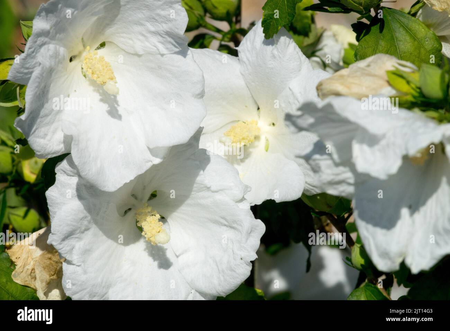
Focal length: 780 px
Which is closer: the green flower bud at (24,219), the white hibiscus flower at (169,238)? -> The white hibiscus flower is closest.
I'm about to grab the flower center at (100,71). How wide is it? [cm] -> The flower center at (100,71): about 1.0 cm.
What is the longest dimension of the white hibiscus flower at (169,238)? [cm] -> Probably 9.2 cm.
